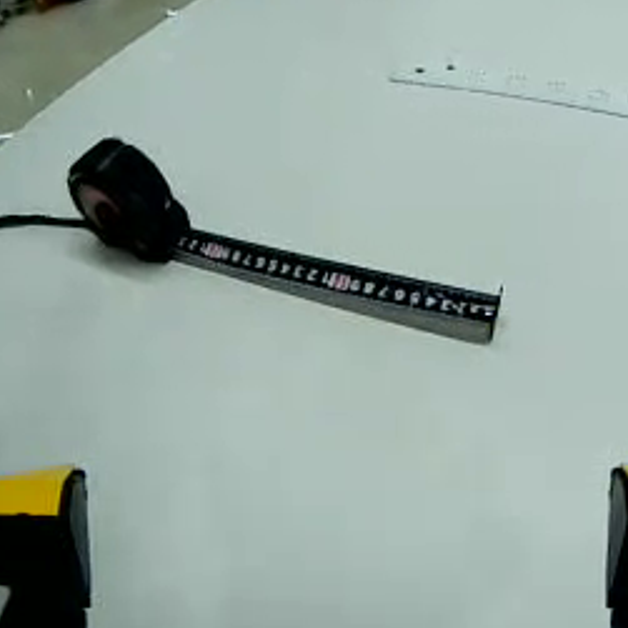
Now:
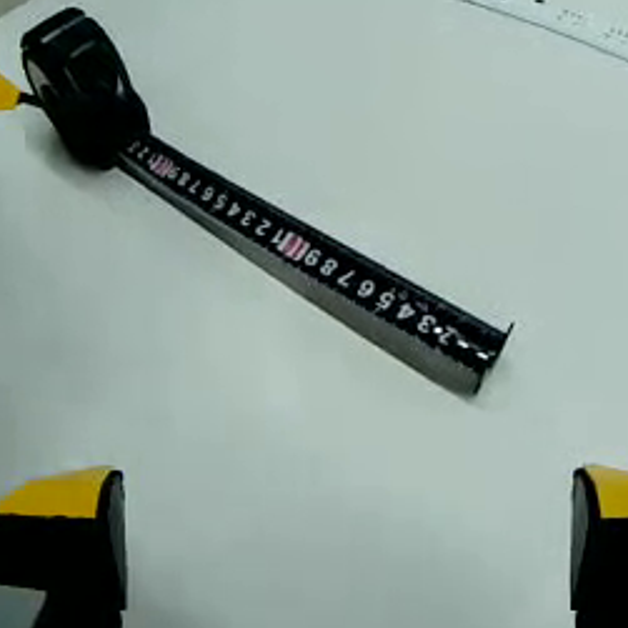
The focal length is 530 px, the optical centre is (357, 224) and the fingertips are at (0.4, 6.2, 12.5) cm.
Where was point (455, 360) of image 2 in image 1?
[474, 321]
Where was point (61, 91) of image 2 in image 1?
[122, 206]
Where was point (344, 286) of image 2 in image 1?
[384, 297]
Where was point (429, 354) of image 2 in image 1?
[454, 323]
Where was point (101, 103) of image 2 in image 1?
[157, 211]
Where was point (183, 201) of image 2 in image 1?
[241, 272]
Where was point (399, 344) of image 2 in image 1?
[430, 322]
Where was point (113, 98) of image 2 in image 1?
[163, 206]
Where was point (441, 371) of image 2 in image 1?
[464, 332]
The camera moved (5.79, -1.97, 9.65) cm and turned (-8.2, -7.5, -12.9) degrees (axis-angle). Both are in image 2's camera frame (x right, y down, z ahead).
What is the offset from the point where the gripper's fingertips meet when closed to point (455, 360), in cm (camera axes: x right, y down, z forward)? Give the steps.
Match in image 1: (474, 321)
Lens distortion: small
With the camera's turn undone = (474, 321) rotated by (8.2, 7.5, 12.9) degrees = (529, 278)
Parallax in y = 278 - 360 = -82 px
Pixels from centre = 278 - 224 = 54 px
Depth = (focal length * move down - pixels from centre * move ahead) / parallax = (530 * (-1.97) - 54 * 9.65) / (-82) = (-1044.1 - 521.1) / (-82) = -1565.2 / (-82) = 19.1 cm
Right of the camera ~ 3.6 cm
Down from the camera ~ 5.1 cm
Offset = (right, down, depth) - fingertips = (3.6, 5.1, 19.1) - (0.4, 6.2, 12.5) = (3.2, -1.1, 6.6) cm
Between the fingers? no
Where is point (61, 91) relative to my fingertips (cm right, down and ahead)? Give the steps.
Match in image 1: (122, 206)
Lens distortion: too large to triangulate
Depth ~ 25.3 cm
Right of the camera ~ -16.4 cm
Down from the camera ~ -7.4 cm
Offset = (right, down, depth) - fingertips = (-16.4, -7.4, 25.3) - (0.4, 6.2, 12.5) = (-16.8, -13.6, 12.8) cm
Between the fingers? no
